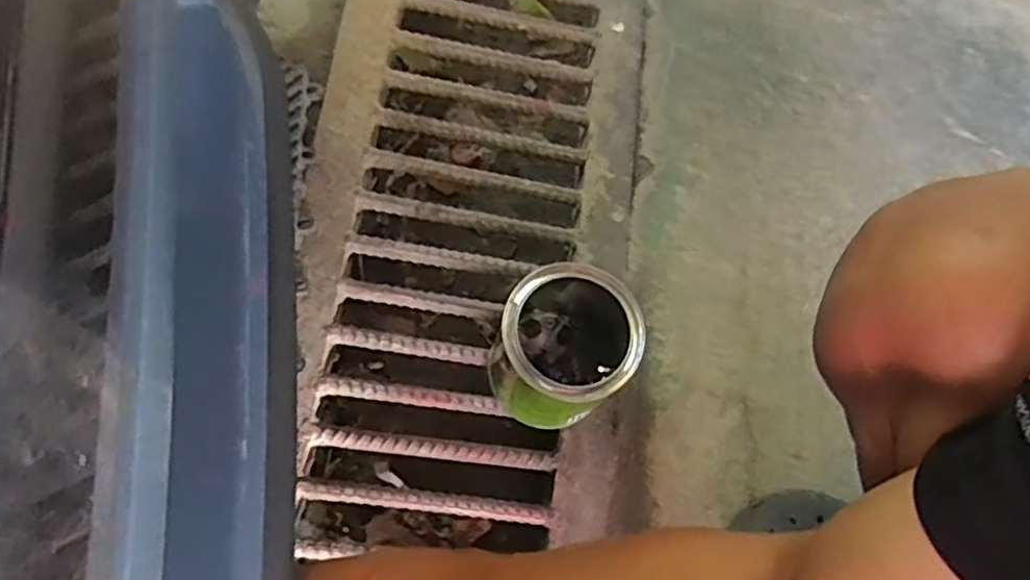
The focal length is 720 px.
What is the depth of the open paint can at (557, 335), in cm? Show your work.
Edge pixels: (562, 262), (562, 430)
Actual span ≈ 14.2 cm
Span in the image = 430 - 262 = 168 px
Distance from the camera = focal length * actual span / span in the image = 720 * 14.2 / 168 = 60.9 cm
